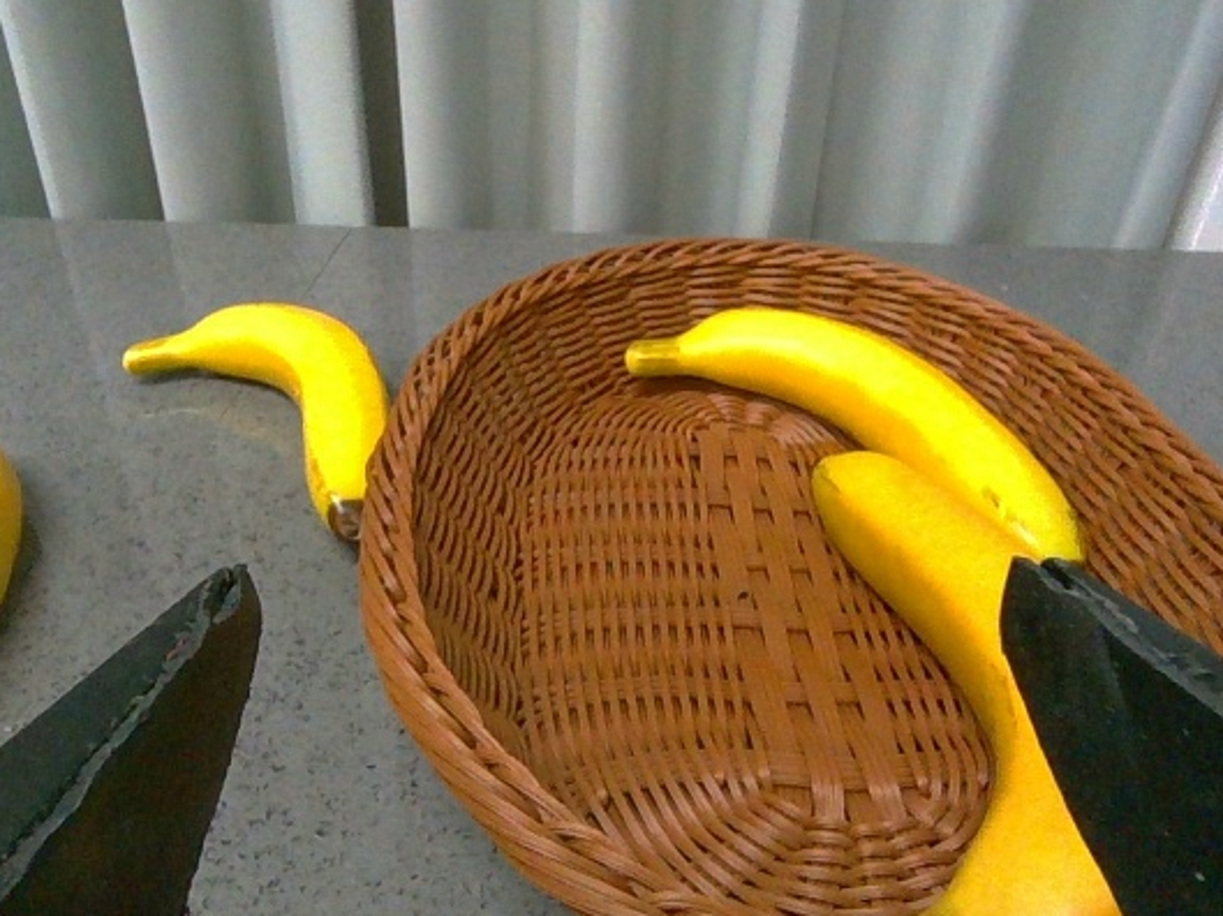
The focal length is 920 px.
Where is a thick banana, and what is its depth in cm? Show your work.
Pixel: (854, 378)
Edges: (693, 326), (1057, 486)
Size in the image = √((1057 − 693)² + (486 − 326)²) = 398 px
Real size ≈ 15.8 cm
Depth = focal length × real size ÷ size in the image = 920 × 15.8 ÷ 398 = 36.5 cm
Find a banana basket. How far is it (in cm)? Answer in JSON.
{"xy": [636, 662], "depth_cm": 28.4}
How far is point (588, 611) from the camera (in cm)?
30.2
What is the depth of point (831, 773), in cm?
25.1
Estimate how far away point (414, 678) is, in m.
0.205
